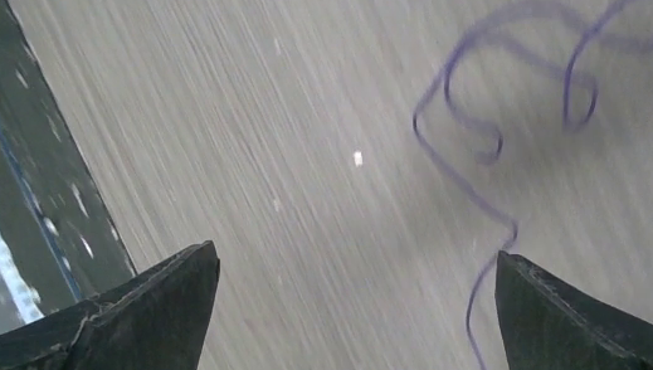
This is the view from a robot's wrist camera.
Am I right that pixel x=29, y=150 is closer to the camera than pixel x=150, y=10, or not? No
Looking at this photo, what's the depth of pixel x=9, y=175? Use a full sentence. The depth of pixel x=9, y=175 is 42.3 centimetres.
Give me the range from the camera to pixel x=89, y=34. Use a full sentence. The estimated depth of pixel x=89, y=34 from the camera is 37.4 centimetres.
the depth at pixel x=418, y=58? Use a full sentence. From where the picture was taken, pixel x=418, y=58 is about 29.2 centimetres away.
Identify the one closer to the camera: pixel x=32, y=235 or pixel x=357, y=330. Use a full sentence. Comparing how far pixel x=32, y=235 and pixel x=357, y=330 are from the camera, the nearer is pixel x=357, y=330.
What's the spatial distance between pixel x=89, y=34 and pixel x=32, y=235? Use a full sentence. The 3D distance between pixel x=89, y=34 and pixel x=32, y=235 comes to 16.3 centimetres.
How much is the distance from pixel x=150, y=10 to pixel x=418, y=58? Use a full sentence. Going straight from pixel x=150, y=10 to pixel x=418, y=58 covers 17.5 centimetres.
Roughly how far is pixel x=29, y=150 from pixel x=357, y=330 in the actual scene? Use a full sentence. The vector from pixel x=29, y=150 to pixel x=357, y=330 has a length of 27.5 centimetres.
